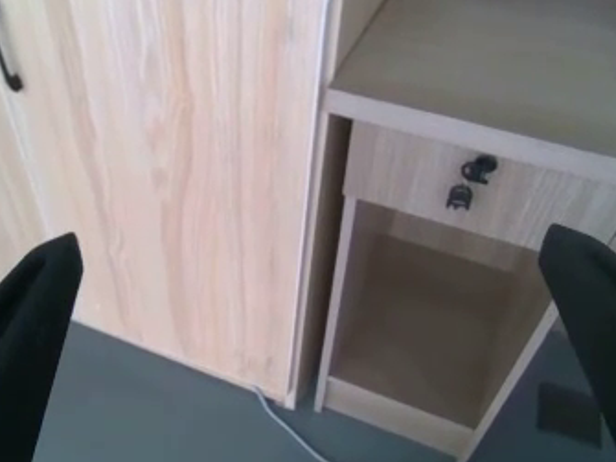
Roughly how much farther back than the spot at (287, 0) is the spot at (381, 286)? 51.3cm.
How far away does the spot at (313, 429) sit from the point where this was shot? 98.6cm.
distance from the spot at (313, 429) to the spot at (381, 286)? 27.1cm.
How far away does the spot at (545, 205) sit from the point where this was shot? 60.9cm.
